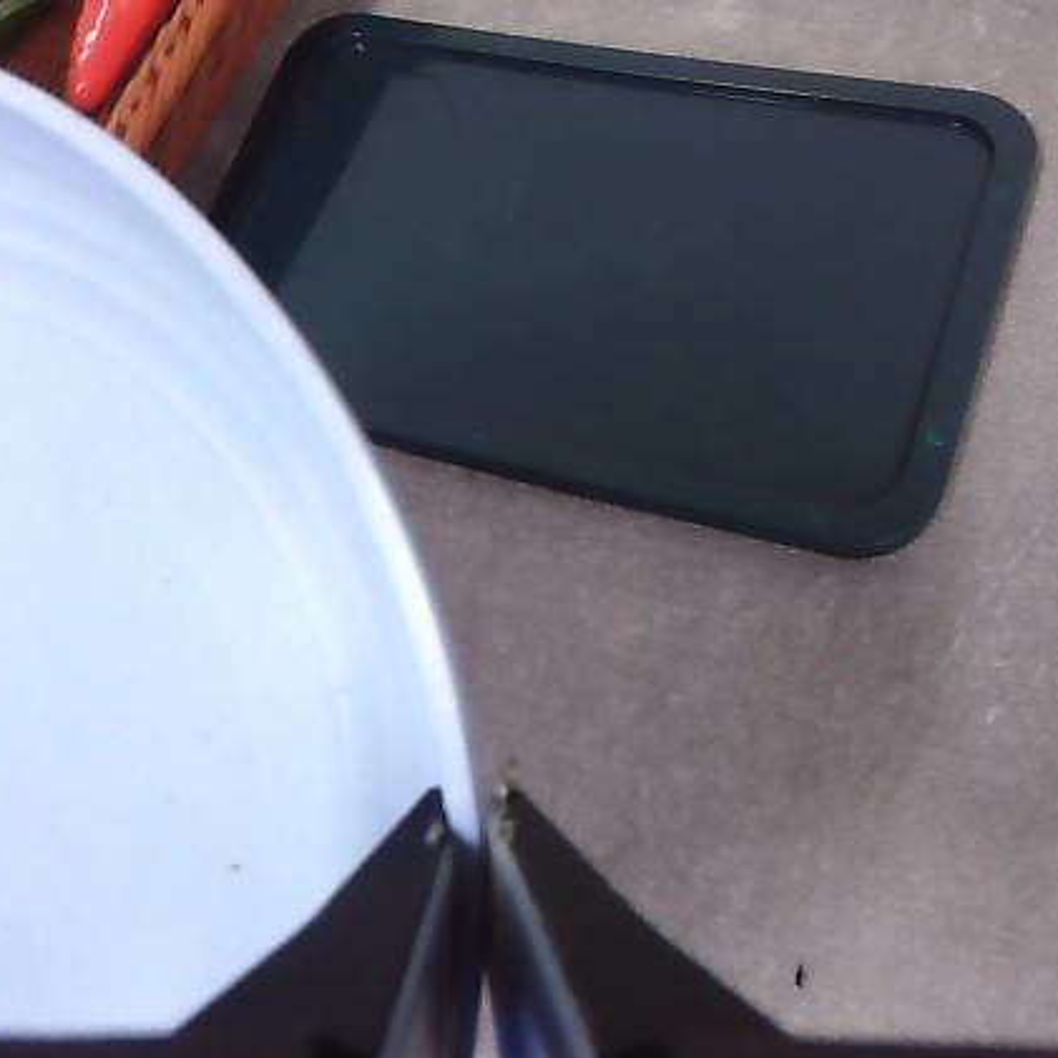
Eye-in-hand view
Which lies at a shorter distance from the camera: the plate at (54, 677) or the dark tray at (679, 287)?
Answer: the plate
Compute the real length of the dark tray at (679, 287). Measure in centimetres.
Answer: 26.8 centimetres
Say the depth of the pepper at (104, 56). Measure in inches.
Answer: 15.9 inches
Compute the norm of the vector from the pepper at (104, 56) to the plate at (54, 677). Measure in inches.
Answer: 12.5 inches
